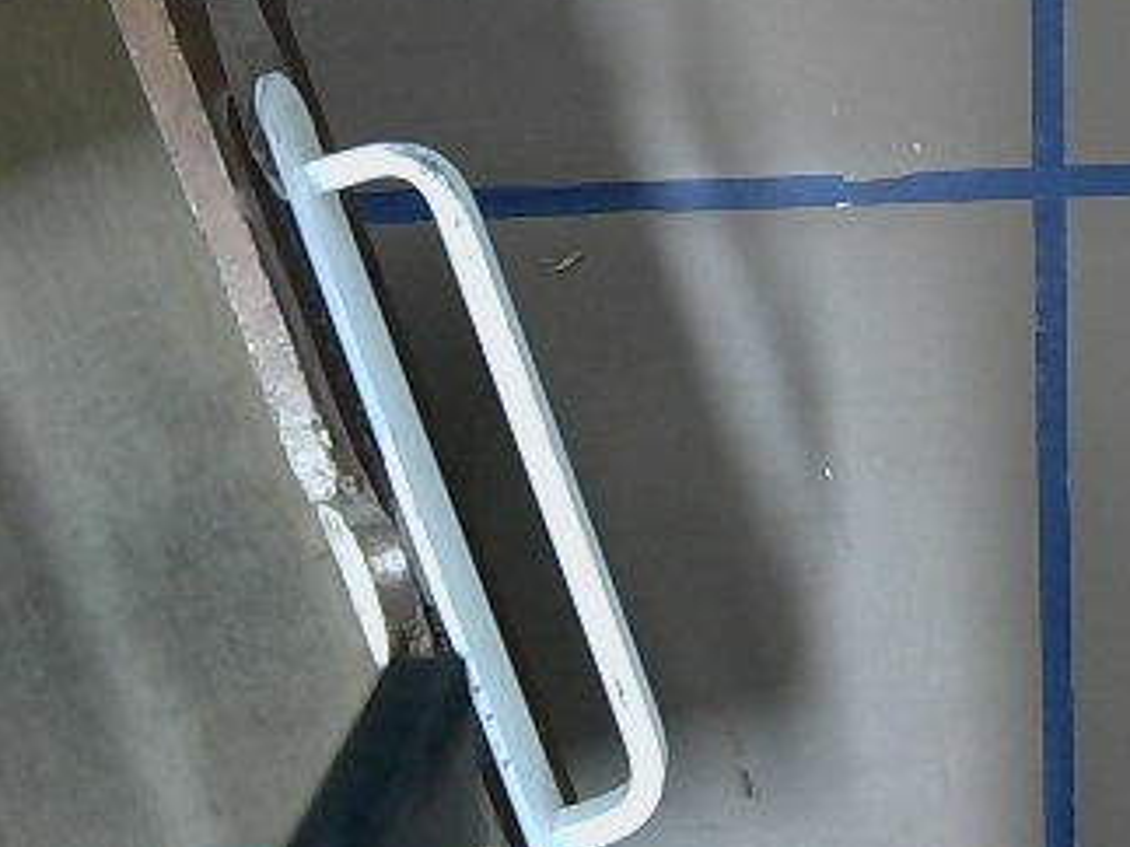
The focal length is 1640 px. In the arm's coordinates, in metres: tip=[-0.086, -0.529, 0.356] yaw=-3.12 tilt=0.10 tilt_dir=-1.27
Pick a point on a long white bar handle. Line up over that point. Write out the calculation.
Long white bar handle: at (561, 834)
Spot straight below the gripper: (901, 304)
Error right in the image ~ -0.080 m
Error up in the image ~ -0.105 m
Image right, in the arm's axes = (cos(yaw), sin(yaw)) = (cos(-3.12), sin(-3.12)) = (-1.000, -0.022)
Image up, in the arm's axes = (-sin(yaw), cos(yaw)) = (0.022, -1.000)
Move = error right * image right + error up * image up = -0.080 * (-1.000, -0.022) + (-0.105) * (0.022, -1.000) = (0.078, 0.107) m
Goal = tip + move = (-0.086, -0.529) + (0.078, 0.107) = (-0.008, -0.422) m
Distance to move = sqrt(0.078**2 + 0.107**2) = 0.132 m
Lined up already (within 0.02 m)? 0.132 >= 0.02, so no
